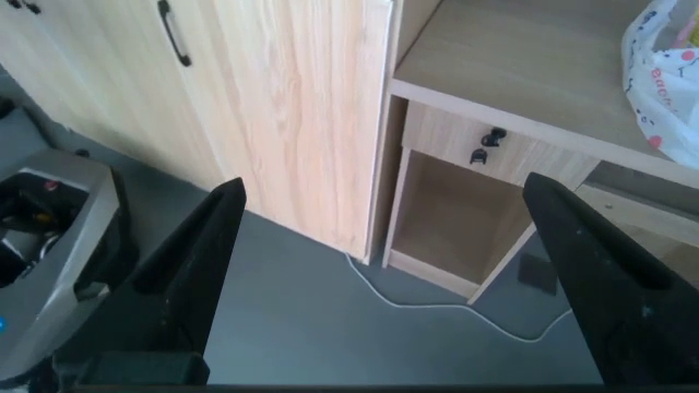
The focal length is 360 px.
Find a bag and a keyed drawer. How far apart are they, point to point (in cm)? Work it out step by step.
Bag: at (656, 54), depth ≈ 44.2 cm
Keyed drawer: at (445, 135), depth ≈ 58.8 cm
Difference in the image plane ≈ 23.3 cm
Depth difference = 58.8 − 44.2 = 14.6 cm
Distance = √(difference in the image plane² + depth difference²) = √(23.3² + 14.6²) = 27.5 cm
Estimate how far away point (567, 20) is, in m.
0.647
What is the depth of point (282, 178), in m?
0.869
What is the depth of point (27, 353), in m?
0.768
